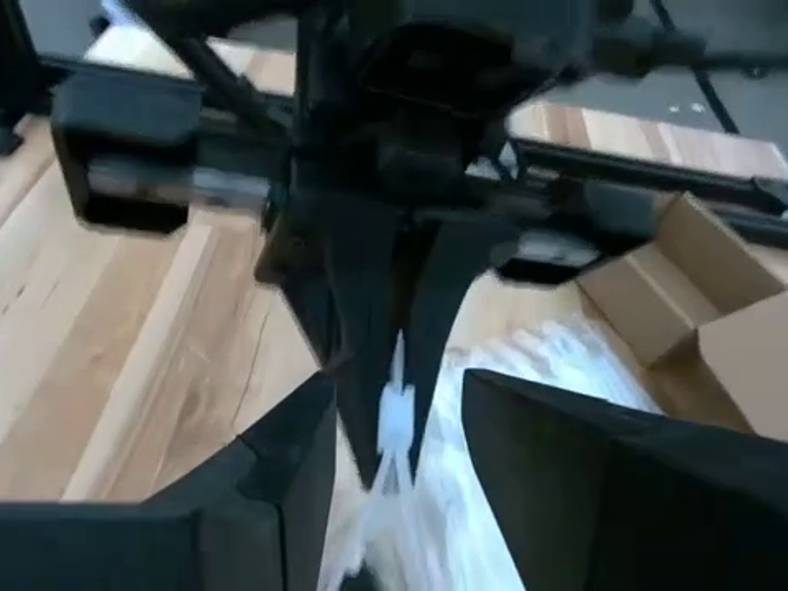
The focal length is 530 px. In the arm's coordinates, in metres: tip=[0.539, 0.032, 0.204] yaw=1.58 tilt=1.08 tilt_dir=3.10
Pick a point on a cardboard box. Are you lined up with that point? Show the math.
Cardboard box: at (752, 352)
Going straight down, the gripper lands at: (375, 468)
Offset right in the image ≈ 0.264 m
Offset up in the image ≈ 0.139 m
Image right, in the arm's axes = (cos(yaw), sin(yaw)) = (cos(1.58), sin(1.58)) = (-0.009, 1.000)
Image up, in the arm's axes = (-sin(yaw), cos(yaw)) = (-1.000, -0.009)
Move = offset right * image right + offset up * image up = 0.264 * (-0.009, 1.000) + 0.139 * (-1.000, -0.009) = (-0.141, 0.263) m
Goal = tip + move = (0.539, 0.032) + (-0.141, 0.263) = (0.398, 0.295) m
Length of the move = sqrt((-0.141)^2 + 0.263^2) = 0.298 m
Lined up (within 0.02 m)? 0.298 >= 0.02, so no
